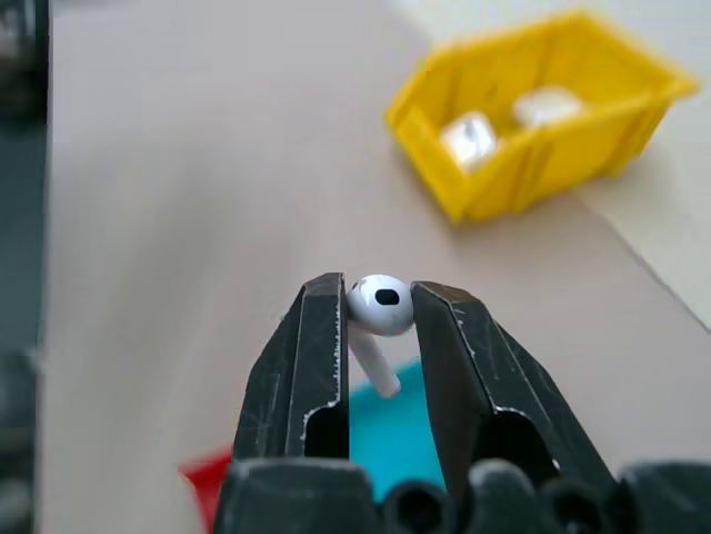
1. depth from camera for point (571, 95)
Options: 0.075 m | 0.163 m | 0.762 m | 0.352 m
0.352 m
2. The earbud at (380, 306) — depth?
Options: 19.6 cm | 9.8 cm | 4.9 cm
9.8 cm
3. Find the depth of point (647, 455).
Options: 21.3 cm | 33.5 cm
21.3 cm
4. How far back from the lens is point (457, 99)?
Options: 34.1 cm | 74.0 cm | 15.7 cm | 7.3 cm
34.1 cm
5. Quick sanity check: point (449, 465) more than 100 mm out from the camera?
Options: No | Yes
No
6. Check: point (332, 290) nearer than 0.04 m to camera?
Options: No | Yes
No
